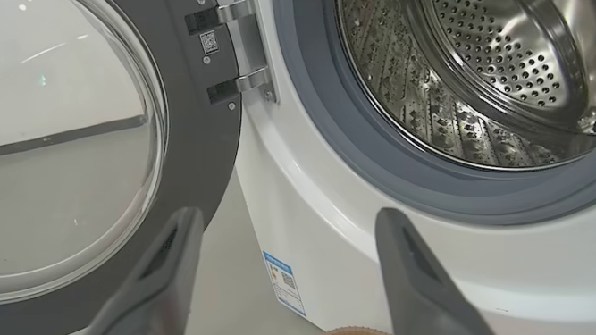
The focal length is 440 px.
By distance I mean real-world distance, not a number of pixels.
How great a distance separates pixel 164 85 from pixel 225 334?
17.12 inches

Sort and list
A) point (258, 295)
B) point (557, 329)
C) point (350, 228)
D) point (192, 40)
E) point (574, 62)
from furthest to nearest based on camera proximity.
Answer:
point (258, 295), point (574, 62), point (350, 228), point (192, 40), point (557, 329)

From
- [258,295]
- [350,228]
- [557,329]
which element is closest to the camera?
[557,329]

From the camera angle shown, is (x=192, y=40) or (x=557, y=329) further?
(x=192, y=40)

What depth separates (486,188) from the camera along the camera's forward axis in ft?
1.20

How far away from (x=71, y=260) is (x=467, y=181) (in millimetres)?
364

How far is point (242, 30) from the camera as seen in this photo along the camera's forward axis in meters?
0.42

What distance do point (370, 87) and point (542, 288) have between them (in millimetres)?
241

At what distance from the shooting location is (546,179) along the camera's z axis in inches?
12.24

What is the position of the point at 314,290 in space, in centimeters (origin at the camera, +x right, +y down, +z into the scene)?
(2.2, 16.1, 58.4)

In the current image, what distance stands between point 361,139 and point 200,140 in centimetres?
15.9

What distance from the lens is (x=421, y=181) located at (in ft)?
1.33

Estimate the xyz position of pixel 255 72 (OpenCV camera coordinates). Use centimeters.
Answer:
(-4.4, -9.7, 44.3)

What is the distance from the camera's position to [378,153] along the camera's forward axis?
0.43 meters

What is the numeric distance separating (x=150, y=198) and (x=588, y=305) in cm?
36.5

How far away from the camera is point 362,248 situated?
0.46m

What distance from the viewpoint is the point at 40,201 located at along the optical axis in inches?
14.43

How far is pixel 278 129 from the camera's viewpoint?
1.591 ft

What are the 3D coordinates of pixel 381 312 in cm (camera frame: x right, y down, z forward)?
(9.0, 15.8, 49.2)

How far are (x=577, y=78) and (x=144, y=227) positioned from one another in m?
0.55

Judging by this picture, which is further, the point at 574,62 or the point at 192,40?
the point at 574,62

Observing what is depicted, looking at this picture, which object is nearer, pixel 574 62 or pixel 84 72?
pixel 84 72

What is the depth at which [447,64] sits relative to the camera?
62.6 centimetres
